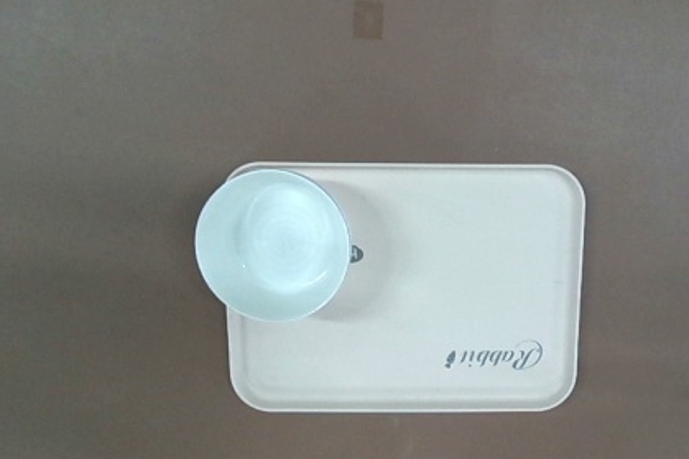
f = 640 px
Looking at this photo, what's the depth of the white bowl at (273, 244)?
It's roughly 53.0 cm from the lens.
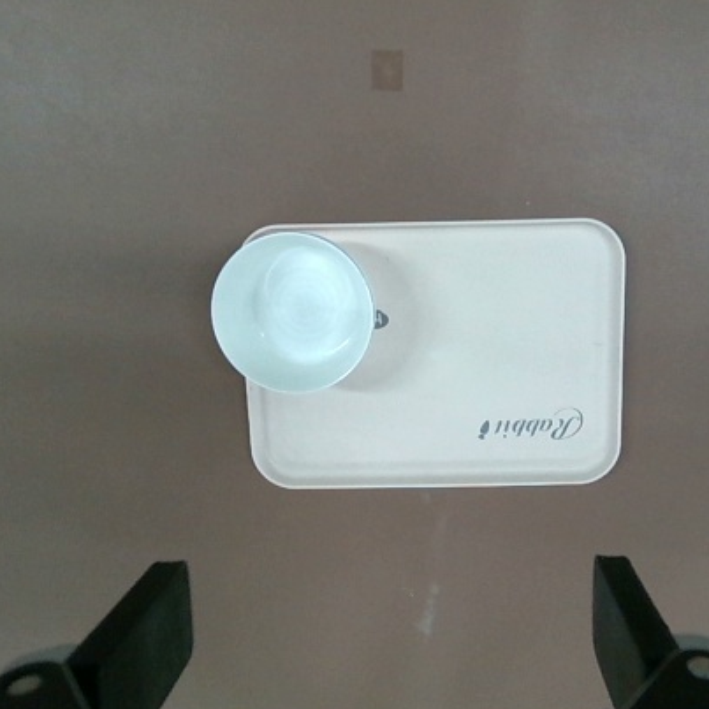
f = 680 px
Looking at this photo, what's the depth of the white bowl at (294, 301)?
It's roughly 53.5 cm from the lens.
